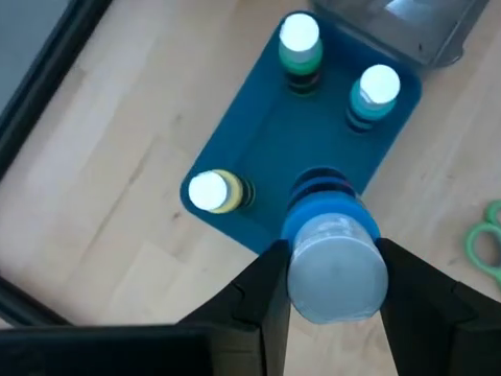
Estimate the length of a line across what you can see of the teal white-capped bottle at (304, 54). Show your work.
Real span ≈ 3.1 cm
Edges: (279, 54), (321, 54)
Span in pixels = 321 − 279 = 42 px
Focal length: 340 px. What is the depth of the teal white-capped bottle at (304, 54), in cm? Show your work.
Distance from the camera = focal length × real span ÷ span in pixels = 340 × 3.1 ÷ 42 = 25.1 cm
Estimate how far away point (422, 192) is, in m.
0.323
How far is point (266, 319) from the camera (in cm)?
6.3
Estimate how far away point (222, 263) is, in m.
0.332
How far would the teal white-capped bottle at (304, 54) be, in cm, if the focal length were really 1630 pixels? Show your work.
Distance from the camera = focal length × real span ÷ span in pixels = 1630 × 3.1 ÷ 42 = 120.3 cm
